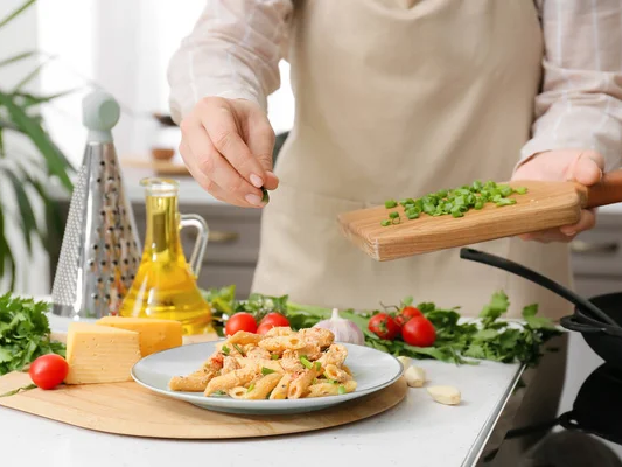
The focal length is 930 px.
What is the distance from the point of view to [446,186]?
69.6 inches

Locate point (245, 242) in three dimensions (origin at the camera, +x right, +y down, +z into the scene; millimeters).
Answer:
(-230, 31, 3289)

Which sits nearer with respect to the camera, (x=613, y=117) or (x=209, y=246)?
(x=613, y=117)

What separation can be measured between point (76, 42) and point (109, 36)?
0.13 metres

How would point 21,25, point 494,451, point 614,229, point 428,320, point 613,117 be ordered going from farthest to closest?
point 21,25 → point 614,229 → point 613,117 → point 428,320 → point 494,451

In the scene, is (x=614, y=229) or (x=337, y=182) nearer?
(x=337, y=182)

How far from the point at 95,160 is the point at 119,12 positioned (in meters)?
2.44

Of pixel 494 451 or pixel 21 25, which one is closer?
pixel 494 451

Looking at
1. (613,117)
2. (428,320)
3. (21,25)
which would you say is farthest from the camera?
(21,25)

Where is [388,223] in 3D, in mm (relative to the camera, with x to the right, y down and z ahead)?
(101, -13, 1218)

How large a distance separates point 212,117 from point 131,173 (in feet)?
8.46

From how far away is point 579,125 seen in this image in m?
1.57

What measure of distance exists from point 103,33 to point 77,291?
2.51 m

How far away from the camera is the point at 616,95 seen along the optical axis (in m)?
1.65

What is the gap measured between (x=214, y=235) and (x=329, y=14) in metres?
1.66

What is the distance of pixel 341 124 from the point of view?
1773 millimetres

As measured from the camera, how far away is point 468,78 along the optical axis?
170cm

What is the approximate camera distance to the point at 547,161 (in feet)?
4.78

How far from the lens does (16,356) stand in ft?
3.81

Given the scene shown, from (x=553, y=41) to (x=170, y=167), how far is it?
2004mm

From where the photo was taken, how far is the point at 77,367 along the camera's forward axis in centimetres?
108

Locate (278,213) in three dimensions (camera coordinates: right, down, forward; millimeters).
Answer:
(-66, -41, 1877)

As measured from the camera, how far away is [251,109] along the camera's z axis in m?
1.27
